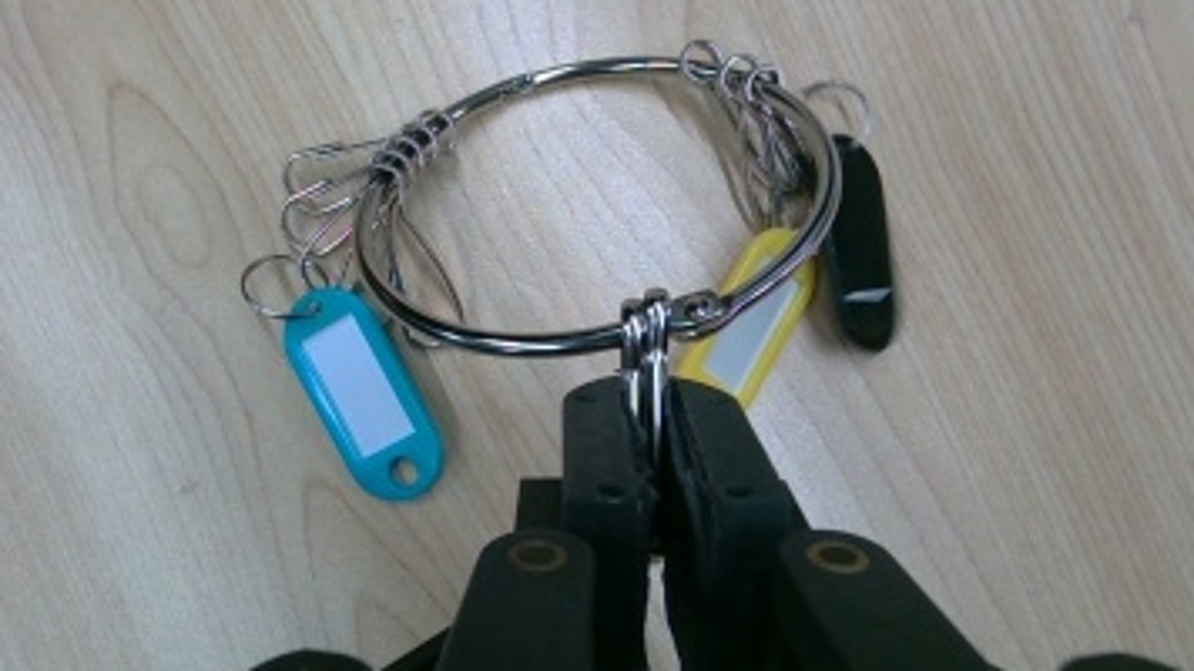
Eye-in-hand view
Looking at the picture, would you say the blue tag at column 343, row 357 is left or right of the yellow tag at column 729, row 360?

left

Is the gripper opening of 3.8 cm wide enough to fit around the blue tag at column 343, row 357? Reply YES or NO.

YES

